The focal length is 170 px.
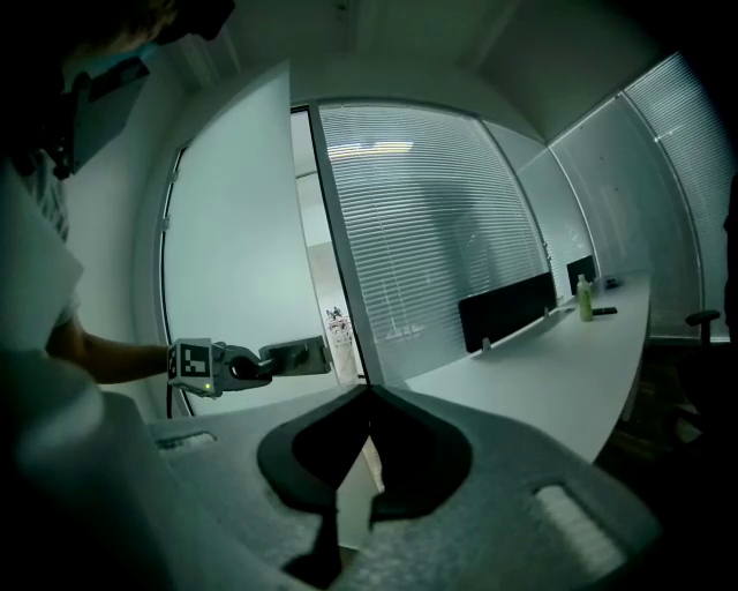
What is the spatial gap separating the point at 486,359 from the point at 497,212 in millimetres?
794

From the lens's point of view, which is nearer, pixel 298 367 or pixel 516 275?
pixel 298 367

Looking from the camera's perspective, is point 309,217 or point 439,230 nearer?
point 439,230

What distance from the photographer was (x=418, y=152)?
763mm

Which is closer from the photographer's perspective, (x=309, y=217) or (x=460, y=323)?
(x=460, y=323)

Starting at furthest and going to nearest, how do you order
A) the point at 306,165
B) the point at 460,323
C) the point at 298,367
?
1. the point at 306,165
2. the point at 460,323
3. the point at 298,367

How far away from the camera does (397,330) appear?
671mm

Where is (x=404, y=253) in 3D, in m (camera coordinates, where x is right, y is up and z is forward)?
(0.133, 0.170, 0.705)

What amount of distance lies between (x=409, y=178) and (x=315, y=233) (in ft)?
6.612

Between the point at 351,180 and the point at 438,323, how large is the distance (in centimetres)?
73.4

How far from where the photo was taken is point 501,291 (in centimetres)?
71.0

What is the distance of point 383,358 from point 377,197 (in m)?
0.673

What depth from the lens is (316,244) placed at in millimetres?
2494

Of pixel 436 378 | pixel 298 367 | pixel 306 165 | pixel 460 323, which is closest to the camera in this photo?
pixel 298 367

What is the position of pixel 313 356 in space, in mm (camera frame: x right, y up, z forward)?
(-108, -114, 301)

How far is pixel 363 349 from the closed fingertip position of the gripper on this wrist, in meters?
0.547

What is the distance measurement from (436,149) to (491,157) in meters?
0.464

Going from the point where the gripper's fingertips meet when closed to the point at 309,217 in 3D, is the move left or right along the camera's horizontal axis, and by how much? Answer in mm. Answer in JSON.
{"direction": "left", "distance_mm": 944}

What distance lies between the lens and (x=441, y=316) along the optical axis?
0.706 meters

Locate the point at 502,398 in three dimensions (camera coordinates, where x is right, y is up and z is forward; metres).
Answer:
(0.346, -0.278, 0.358)

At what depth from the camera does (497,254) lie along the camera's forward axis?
784 millimetres

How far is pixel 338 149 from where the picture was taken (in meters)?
0.696

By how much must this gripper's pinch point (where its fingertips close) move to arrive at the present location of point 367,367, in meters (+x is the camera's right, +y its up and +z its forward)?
(-0.011, -0.224, 0.521)

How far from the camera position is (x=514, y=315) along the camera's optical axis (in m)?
0.715

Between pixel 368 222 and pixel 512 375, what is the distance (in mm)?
767

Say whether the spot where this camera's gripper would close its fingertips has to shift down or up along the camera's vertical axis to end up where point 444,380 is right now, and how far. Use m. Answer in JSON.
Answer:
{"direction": "down", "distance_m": 0.257}

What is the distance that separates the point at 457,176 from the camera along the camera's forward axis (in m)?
0.788
